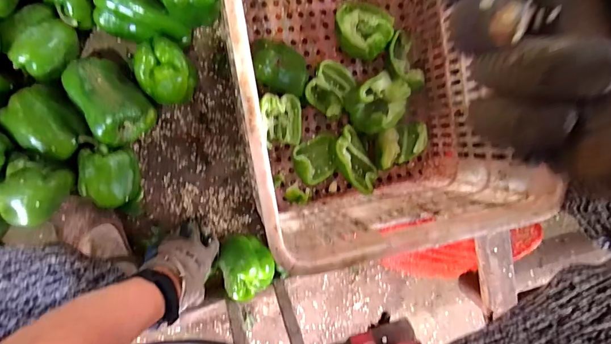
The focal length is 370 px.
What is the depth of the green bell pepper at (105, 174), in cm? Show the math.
Opposite edges: (77, 178), (141, 178)
True size ≈ 9.6 cm
Size in pixels = 141 - 77 = 64 px
Distance = focal length × true size / size in pixels = 370 × 9.6 / 64 = 55.5 cm
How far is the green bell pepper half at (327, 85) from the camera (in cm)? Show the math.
Opposite edges: (344, 66), (317, 109)
True size ≈ 8.6 cm
Size in pixels = √((344 - 317)² + (109 - 66)²) = 51 px
Distance = focal length × true size / size in pixels = 370 × 8.6 / 51 = 62.4 cm
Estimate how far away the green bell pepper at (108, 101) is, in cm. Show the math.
Opposite edges: (75, 60), (139, 139)
True size ≈ 14.8 cm
Size in pixels = √((139 - 75)² + (139 - 60)²) = 102 px
Distance = focal length × true size / size in pixels = 370 × 14.8 / 102 = 53.7 cm
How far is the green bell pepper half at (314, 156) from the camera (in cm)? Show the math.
Opposite edges: (316, 135), (316, 185)
True size ≈ 8.4 cm
Size in pixels = 185 - 135 = 50 px
Distance = focal length × true size / size in pixels = 370 × 8.4 / 50 = 62.2 cm
